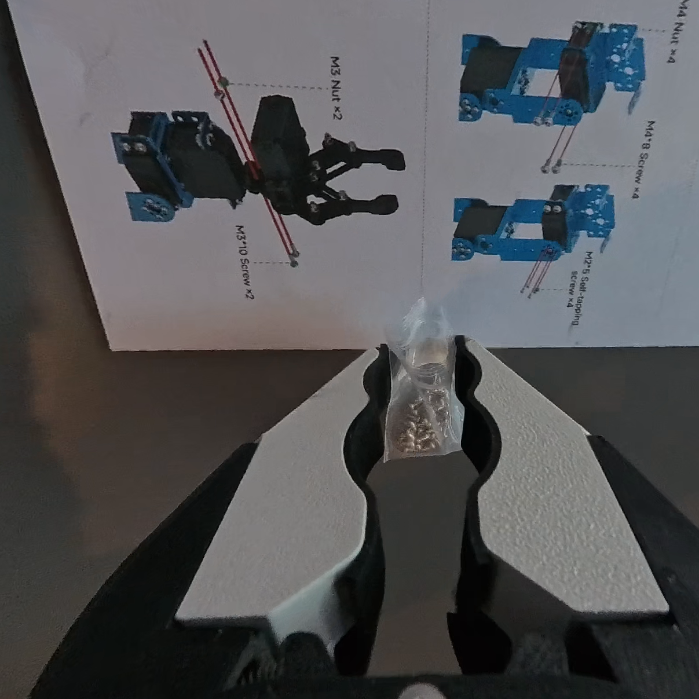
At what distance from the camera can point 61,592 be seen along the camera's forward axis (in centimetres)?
21.5

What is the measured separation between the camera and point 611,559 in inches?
2.45

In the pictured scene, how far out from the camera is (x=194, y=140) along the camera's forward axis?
0.14m

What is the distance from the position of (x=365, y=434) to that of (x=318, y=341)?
0.07 m

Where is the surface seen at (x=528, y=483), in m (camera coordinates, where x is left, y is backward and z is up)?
(-0.033, -0.078, -0.024)

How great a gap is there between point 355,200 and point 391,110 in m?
0.03

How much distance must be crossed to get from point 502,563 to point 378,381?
63mm

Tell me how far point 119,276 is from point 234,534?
11.0 centimetres

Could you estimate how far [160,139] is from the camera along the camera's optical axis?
0.15 metres

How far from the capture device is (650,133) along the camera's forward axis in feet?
0.43

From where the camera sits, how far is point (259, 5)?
13.2 cm

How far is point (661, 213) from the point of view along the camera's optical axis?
0.14 metres

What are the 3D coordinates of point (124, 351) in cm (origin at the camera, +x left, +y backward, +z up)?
(7.2, -17.1, -0.2)

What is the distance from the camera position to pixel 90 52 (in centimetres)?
13.9
